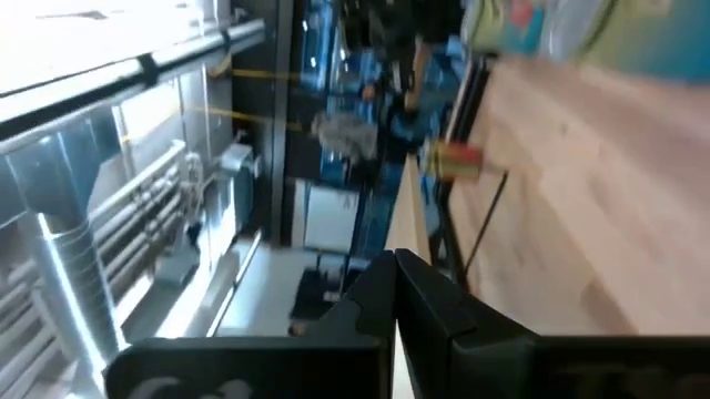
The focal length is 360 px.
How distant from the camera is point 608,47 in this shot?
210 millimetres

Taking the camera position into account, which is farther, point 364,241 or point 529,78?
point 364,241

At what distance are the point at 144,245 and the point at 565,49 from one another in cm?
321.6

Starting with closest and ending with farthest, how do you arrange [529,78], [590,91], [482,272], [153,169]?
[590,91], [529,78], [482,272], [153,169]

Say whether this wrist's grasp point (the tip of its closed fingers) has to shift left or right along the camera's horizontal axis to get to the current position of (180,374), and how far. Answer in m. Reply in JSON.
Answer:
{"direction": "left", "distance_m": 0.028}

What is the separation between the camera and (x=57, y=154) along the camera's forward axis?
1462 millimetres

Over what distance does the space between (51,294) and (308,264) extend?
7.251 ft

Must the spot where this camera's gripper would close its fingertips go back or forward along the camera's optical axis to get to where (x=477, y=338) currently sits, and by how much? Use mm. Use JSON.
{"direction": "back", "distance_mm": 54}

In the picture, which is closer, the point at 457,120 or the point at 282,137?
the point at 457,120

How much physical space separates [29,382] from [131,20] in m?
2.177

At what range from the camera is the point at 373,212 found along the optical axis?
3688mm

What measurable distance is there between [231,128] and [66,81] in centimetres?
192.8

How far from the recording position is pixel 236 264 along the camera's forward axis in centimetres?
354.5

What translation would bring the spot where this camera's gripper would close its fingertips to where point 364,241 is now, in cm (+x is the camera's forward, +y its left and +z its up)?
(368.1, -5.3, -37.9)

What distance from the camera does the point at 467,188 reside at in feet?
2.303

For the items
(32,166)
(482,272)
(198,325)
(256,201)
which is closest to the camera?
(482,272)

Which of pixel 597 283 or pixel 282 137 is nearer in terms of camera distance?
pixel 597 283

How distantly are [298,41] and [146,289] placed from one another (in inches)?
100.14

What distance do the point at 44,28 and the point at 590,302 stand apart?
2.317 meters

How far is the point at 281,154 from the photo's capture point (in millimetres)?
3560

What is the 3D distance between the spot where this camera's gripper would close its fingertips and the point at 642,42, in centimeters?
21.2

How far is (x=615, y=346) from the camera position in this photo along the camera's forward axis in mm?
35

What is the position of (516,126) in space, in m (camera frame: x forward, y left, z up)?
(0.519, -0.229, 0.111)

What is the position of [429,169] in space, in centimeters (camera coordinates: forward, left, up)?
(63.3, -12.6, 6.0)

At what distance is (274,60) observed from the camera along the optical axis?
329.4 cm

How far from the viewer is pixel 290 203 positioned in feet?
12.135

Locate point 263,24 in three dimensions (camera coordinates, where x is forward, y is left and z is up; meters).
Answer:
(3.189, 0.848, 1.594)
